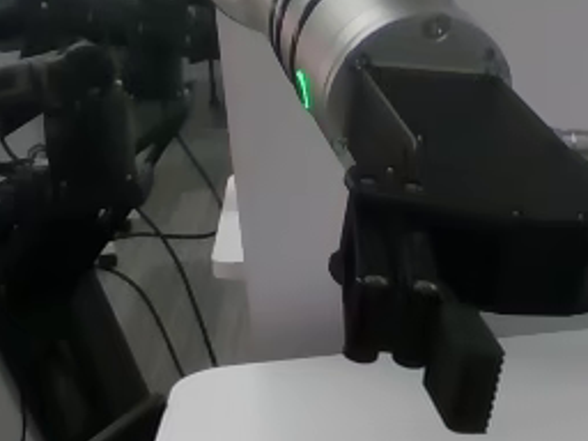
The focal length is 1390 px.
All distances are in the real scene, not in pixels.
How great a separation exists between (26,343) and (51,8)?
0.542 metres

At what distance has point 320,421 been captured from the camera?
723 millimetres

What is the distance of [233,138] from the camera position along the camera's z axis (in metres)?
0.823

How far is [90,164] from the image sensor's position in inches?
61.94

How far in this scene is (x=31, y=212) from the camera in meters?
1.655

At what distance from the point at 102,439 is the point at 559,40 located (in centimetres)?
33.4

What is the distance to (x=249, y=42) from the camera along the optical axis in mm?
805

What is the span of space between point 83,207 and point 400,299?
4.265ft

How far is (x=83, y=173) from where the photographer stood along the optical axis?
158.3 cm

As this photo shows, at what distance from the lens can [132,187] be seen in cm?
160.9

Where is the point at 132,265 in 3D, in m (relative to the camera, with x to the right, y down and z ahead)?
(-0.241, 0.066, 2.107)

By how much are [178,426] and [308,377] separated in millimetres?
82

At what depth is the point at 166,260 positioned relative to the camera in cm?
211.9

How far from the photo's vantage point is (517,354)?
2.549ft

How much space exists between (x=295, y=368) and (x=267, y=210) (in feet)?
0.316

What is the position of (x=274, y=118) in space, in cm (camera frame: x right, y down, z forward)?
(-1.2, -6.0, 81.5)

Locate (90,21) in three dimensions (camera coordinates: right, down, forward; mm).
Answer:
(-221, -216, 1518)
